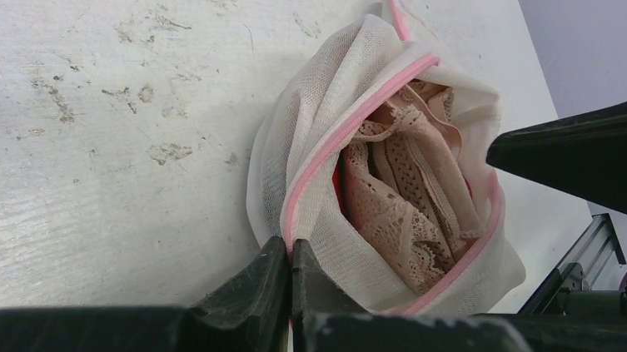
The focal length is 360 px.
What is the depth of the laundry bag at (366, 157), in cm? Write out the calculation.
True size: about 14.0 cm
Edge pixels: (290, 82), (506, 293)
Apparent size = sqrt((506 - 290)^2 + (293 - 82)^2) = 302 px
Depth = focal length * true size / apparent size = 360 * 14.0 / 302 = 16.7 cm
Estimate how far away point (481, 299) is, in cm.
16.0
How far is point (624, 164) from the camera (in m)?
0.132
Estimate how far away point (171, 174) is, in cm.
18.3
